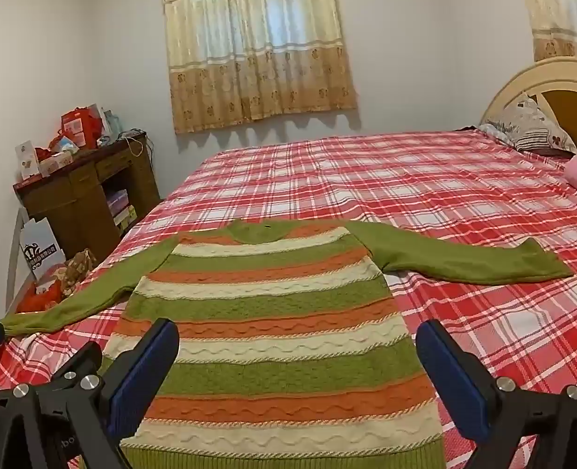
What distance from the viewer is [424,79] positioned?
2.052 meters

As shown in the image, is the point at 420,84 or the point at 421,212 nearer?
the point at 421,212

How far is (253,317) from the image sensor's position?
374mm

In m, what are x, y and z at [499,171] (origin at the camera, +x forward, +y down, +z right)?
(0.773, -0.220, 0.720)

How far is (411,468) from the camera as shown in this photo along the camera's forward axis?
17.5cm

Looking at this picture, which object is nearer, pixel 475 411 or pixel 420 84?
pixel 475 411

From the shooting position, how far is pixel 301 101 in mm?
2159

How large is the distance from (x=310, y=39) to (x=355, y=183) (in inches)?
70.97

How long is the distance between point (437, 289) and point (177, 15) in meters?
2.690

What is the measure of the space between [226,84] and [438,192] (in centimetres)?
201.3

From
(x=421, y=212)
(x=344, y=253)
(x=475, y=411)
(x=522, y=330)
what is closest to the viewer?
(x=475, y=411)

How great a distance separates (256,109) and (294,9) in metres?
0.940

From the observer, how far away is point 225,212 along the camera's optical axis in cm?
71.3

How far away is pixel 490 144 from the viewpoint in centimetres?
114.1

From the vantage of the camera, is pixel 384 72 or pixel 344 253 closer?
pixel 344 253

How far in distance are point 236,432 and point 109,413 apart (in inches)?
9.06

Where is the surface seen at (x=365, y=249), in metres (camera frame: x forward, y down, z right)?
(0.455, 0.025, 0.125)

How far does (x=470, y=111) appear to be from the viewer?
1.908 meters

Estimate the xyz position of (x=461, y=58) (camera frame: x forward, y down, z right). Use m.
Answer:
(1.775, -1.512, 1.467)

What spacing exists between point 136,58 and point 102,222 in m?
1.550

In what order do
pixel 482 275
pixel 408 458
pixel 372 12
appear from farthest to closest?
pixel 372 12 → pixel 482 275 → pixel 408 458

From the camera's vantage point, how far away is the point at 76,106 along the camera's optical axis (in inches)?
74.04

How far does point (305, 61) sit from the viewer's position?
6.588ft
